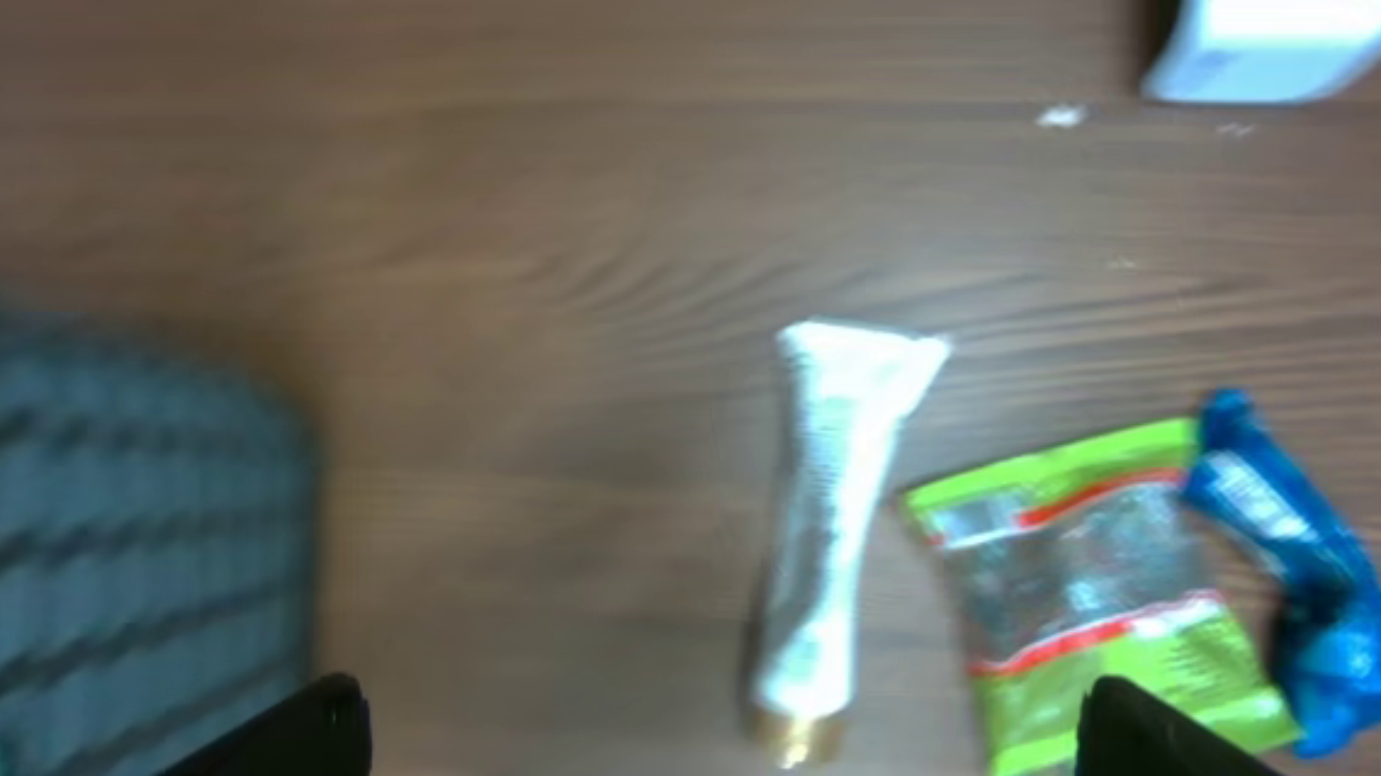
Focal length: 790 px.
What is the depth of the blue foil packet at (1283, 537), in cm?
37.8
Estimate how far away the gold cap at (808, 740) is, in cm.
39.0
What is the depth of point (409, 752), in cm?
43.1
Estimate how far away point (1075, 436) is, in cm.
41.6
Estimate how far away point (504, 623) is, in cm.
43.0
